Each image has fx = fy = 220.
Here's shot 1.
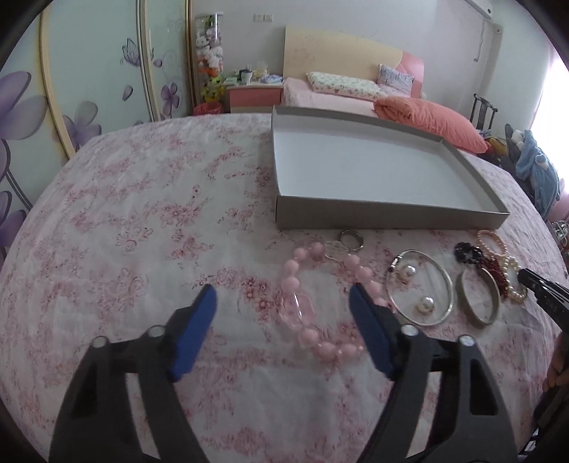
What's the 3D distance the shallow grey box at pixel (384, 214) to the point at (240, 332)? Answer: Around 14.2cm, point to point.
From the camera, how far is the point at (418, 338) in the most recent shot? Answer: Approximately 6.3cm.
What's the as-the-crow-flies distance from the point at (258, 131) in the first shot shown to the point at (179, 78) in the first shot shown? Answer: It comes to 179.7cm.
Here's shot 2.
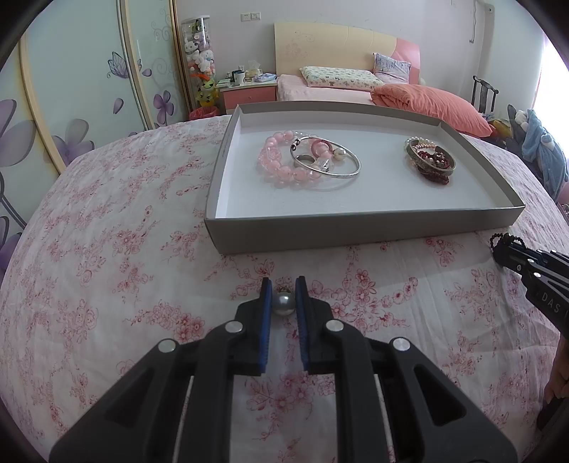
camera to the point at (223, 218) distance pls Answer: It's about 11.8cm away.
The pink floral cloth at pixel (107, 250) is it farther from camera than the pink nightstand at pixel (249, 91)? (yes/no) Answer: no
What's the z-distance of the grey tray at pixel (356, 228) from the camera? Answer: 13.0cm, roughly.
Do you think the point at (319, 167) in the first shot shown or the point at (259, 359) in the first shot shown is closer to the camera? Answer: It looks like the point at (259, 359) in the first shot shown is nearer.
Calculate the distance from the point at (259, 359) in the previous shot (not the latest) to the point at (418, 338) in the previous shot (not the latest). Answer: About 9.0cm, straight-line.
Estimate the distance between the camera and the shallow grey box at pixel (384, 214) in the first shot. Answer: It's 16.9cm away.
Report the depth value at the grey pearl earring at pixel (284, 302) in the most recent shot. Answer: It's 11.7cm away.
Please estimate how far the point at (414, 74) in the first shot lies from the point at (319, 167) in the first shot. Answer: Close to 243.7cm.
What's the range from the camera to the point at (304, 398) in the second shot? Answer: That's 8.8cm.
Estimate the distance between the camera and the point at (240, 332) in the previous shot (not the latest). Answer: Close to 12.4cm.
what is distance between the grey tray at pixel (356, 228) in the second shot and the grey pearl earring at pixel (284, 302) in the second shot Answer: Looks like 6.2cm.
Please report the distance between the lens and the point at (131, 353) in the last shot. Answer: It's about 9.7cm away.
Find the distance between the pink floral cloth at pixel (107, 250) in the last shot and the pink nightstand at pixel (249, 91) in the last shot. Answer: Best guess: 180.1cm.
